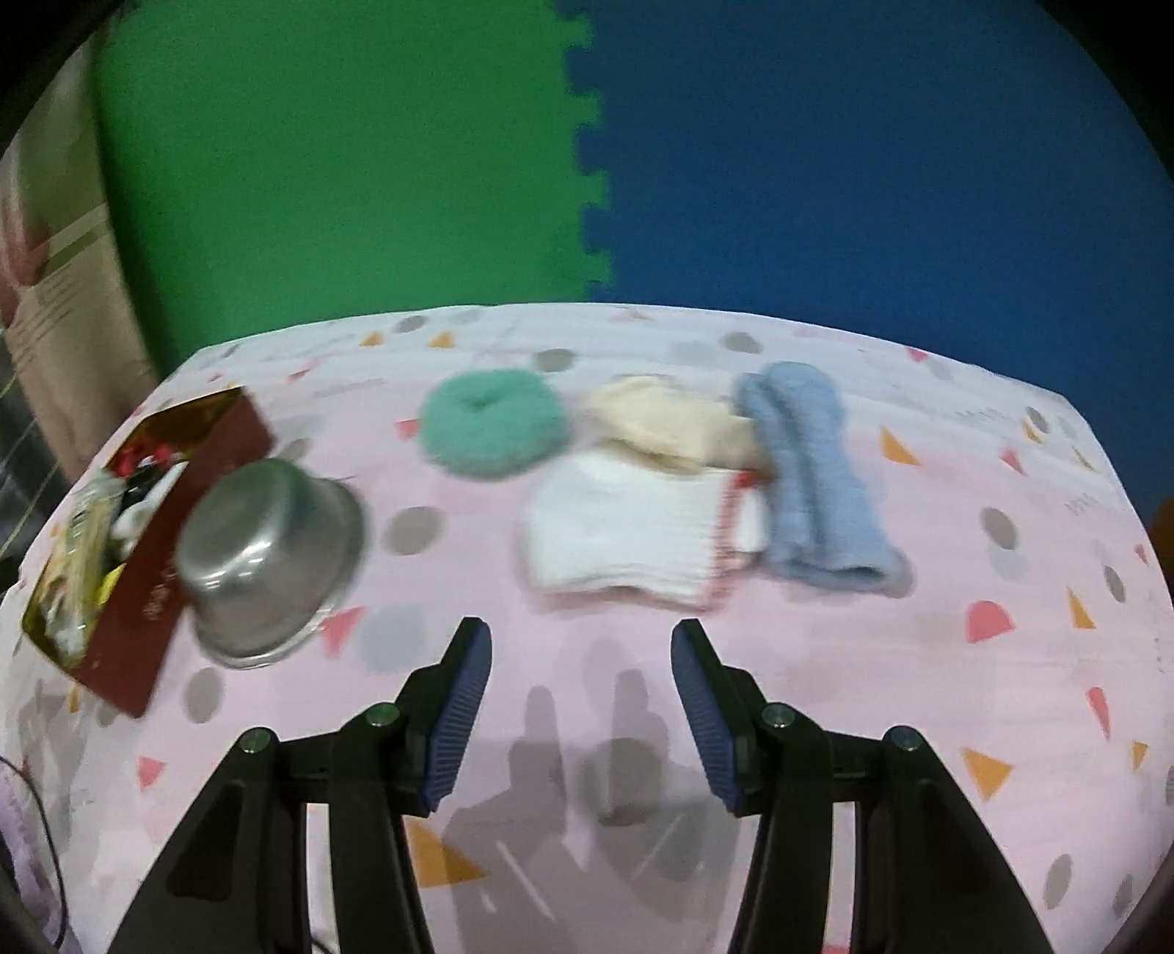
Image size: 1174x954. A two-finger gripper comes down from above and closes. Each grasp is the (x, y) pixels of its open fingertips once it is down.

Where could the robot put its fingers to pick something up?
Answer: [[417, 450], [569, 409]]

